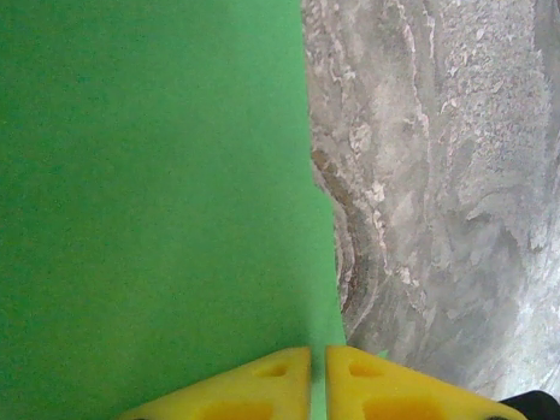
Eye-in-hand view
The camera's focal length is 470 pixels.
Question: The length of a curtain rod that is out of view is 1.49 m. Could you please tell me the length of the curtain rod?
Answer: It is 1.49 m.

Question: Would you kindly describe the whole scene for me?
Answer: A flat green sheet fills the left side of the view, with an uneven right edge. Beside it is a mottled grey, marble-like surface with some brownish and whitish streaks. Two yellow gripper fingers with cut-out openings reach in from the bottom.

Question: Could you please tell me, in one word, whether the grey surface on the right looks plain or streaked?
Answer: Streaked

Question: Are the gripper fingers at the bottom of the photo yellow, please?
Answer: Yes, they are yellow.

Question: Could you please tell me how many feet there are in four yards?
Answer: There are 12 feet in four yards.

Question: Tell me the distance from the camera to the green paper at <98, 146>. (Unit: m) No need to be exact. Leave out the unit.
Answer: 0.05

